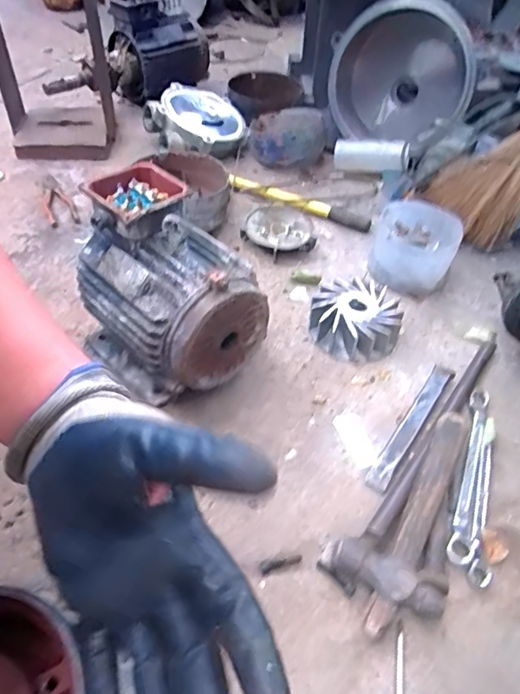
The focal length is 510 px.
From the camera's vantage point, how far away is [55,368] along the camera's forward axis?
31.2 centimetres

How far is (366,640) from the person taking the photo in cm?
51.7

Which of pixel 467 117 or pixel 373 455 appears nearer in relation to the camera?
pixel 373 455

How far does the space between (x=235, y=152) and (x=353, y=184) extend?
0.305 meters

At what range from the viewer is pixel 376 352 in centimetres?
79.5

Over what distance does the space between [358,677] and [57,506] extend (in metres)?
0.380

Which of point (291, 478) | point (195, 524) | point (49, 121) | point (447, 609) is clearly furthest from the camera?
point (49, 121)

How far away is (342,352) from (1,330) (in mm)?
572

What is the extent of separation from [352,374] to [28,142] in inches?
38.62

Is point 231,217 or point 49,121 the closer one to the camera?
point 231,217

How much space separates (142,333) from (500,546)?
497 mm

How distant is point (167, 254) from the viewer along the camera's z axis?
2.123 ft

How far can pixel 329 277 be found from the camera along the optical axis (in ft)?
3.061

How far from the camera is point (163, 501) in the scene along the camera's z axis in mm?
263

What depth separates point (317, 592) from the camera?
21.50 inches

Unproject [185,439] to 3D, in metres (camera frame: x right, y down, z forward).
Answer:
(-0.036, 0.044, 0.244)

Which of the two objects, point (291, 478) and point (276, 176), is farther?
point (276, 176)

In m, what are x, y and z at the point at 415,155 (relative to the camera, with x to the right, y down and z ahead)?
(0.360, -0.442, 1.182)

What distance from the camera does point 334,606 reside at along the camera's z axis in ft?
1.756

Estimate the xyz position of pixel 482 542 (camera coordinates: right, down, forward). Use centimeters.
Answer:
(25.9, 22.8, 59.6)

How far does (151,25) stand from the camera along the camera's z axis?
131.9 cm

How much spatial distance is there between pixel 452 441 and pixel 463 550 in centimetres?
12.9

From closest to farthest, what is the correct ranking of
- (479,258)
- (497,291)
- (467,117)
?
(497,291), (479,258), (467,117)
